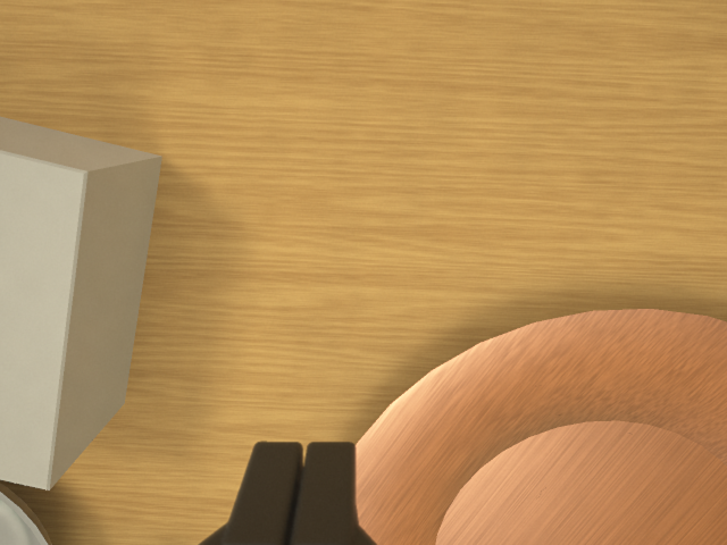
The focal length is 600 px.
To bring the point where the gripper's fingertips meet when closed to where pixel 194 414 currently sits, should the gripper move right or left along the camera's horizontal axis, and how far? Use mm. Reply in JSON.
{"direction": "left", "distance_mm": 67}

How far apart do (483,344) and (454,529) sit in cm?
9.9

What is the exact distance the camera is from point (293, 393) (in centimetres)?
26.9

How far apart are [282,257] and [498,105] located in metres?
0.107

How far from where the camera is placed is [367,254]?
0.252m

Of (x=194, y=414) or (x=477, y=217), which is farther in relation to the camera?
(x=194, y=414)

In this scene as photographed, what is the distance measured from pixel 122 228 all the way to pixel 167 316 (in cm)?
5.6

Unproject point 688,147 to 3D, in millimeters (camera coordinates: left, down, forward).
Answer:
(-129, -50, 238)

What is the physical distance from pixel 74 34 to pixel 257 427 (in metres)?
0.180

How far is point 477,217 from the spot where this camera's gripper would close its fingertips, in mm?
163

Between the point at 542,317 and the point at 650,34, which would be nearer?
the point at 650,34

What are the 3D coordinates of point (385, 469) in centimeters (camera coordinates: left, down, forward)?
(-1.0, 8.7, 26.3)

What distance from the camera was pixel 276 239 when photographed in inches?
9.86

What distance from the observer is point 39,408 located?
7.84 inches

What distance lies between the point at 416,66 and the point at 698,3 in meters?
0.107

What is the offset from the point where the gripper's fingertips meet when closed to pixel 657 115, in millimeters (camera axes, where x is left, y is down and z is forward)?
(-126, -103, 126)

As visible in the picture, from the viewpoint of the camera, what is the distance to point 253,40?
230 mm

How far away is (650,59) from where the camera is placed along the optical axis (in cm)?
22.9

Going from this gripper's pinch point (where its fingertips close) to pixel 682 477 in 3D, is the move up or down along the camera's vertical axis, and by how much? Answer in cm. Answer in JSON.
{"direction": "down", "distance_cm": 5.2}

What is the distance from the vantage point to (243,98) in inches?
9.29

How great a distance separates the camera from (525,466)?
271mm

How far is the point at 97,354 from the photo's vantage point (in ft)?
0.730

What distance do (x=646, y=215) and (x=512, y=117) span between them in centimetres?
6.9

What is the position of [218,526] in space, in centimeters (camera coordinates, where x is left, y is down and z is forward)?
(7.0, 12.2, 28.8)
